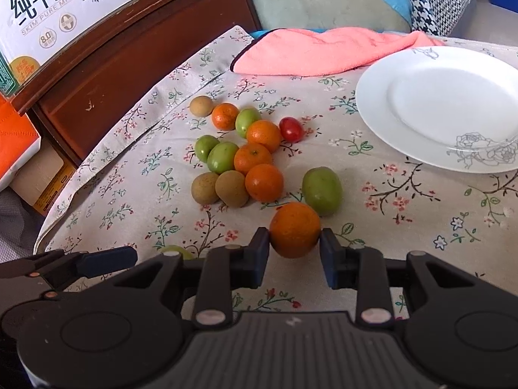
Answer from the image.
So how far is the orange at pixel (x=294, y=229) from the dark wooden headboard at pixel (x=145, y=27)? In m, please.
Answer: approx. 0.413 meters
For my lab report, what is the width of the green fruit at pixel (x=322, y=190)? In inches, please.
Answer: approx. 1.1 inches
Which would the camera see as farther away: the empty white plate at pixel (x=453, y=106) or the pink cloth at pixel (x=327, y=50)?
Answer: the pink cloth
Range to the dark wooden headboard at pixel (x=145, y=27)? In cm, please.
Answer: approx. 36.2 centimeters
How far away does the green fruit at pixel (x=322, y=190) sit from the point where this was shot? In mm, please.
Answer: approx. 188 millimeters
